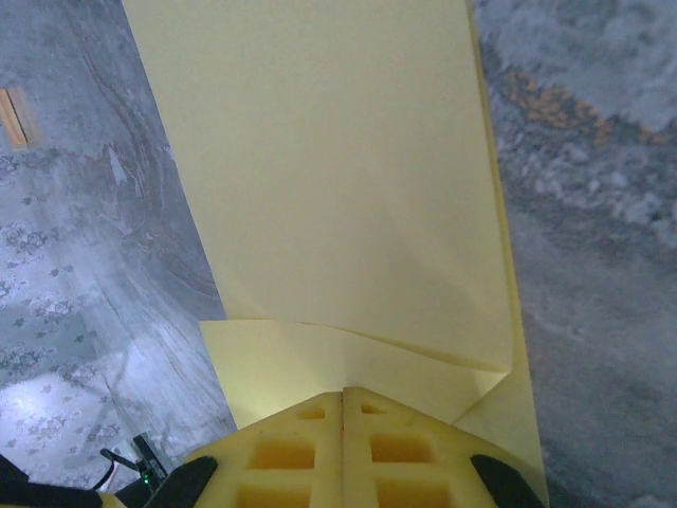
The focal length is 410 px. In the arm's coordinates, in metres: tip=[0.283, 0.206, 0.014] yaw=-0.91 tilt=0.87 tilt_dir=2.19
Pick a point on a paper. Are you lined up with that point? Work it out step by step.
Paper: at (339, 180)
Where the gripper would land if lowered vertically: (353, 404)
Error right in the picture ≈ -0.002 m
Error up in the picture ≈ 0.053 m
Picture right, in the arm's axes = (cos(yaw), sin(yaw)) = (cos(-0.91), sin(-0.91)) = (0.614, -0.790)
Picture up, in the arm's axes = (-sin(yaw), cos(yaw)) = (0.790, 0.614)
Move = error right × picture right + error up × picture up = -0.002 × (0.614, -0.790) + 0.053 × (0.790, 0.614) = (0.041, 0.034) m
New position = tip + move = (0.283, 0.206) + (0.041, 0.034) = (0.324, 0.240) m
Length of the move = √(0.041² + 0.034²) = 0.053 m
Lined up (within 0.02 m)? 0.053 ≥ 0.02, so no
